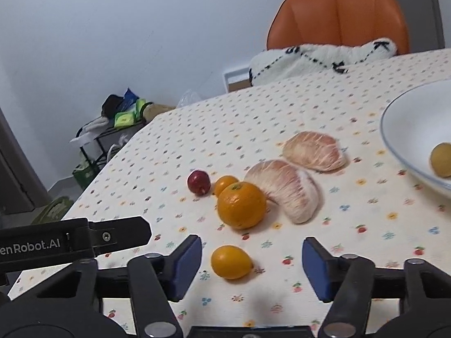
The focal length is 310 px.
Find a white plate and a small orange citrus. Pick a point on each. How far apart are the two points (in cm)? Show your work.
White plate: pixel (430, 115), depth ≈ 26.6 cm
Small orange citrus: pixel (229, 261), depth ≈ 19.7 cm
Offset in the image plane ≈ 22.5 cm
Depth offset = 26.6 - 19.7 = 6.9 cm
Total distance = √(offset in the image plane² + depth offset²) = √(22.5² + 6.9²) = 23.5 cm
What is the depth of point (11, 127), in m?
2.050
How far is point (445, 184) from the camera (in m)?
0.158
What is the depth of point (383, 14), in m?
0.770
